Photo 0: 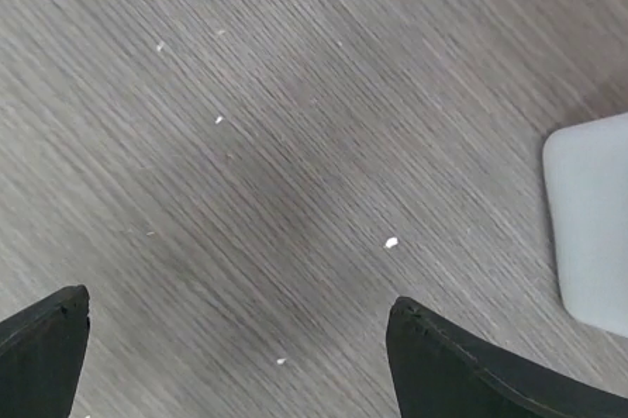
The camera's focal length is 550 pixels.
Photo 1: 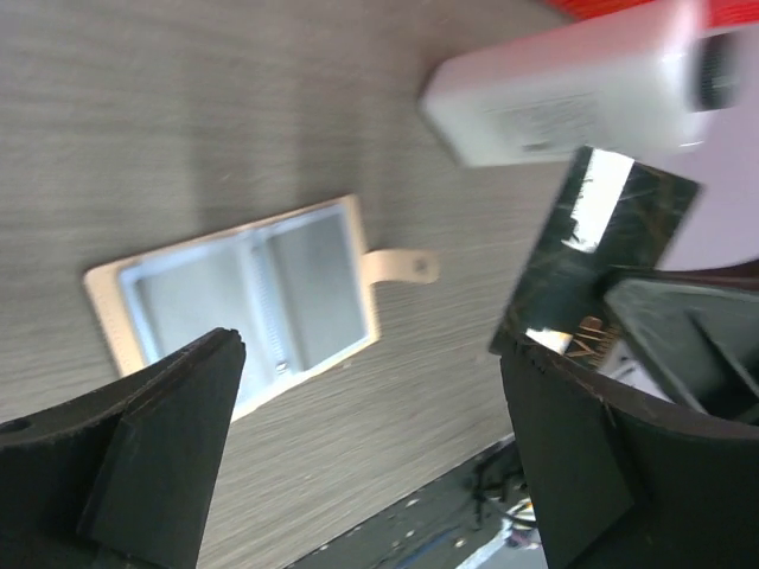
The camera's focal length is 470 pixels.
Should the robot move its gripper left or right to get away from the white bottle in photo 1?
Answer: left
